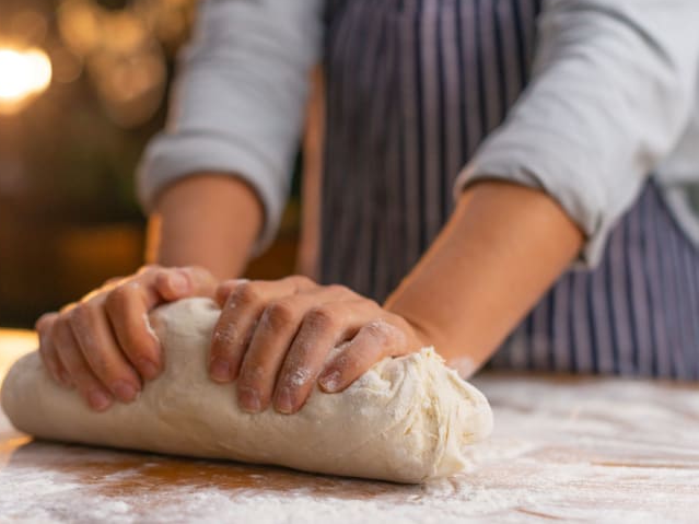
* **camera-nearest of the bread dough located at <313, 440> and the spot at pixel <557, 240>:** The bread dough located at <313, 440>.
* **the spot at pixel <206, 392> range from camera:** 71 cm.
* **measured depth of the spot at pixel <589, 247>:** 83 cm.
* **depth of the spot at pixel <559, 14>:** 90 cm.
